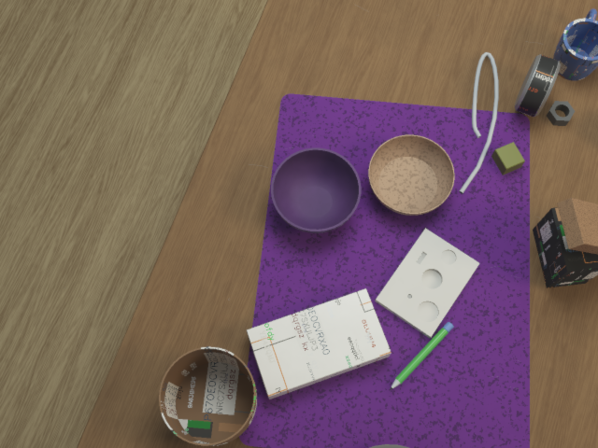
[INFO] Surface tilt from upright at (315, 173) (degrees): 44°
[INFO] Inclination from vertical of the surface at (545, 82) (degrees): 67°
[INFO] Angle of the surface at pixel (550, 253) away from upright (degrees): 0°
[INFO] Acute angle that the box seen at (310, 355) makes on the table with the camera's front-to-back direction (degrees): 72°
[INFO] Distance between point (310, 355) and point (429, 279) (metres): 0.198 m
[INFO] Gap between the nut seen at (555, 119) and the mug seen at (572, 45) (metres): 0.044 m
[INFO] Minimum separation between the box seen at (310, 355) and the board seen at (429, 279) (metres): 0.010 m
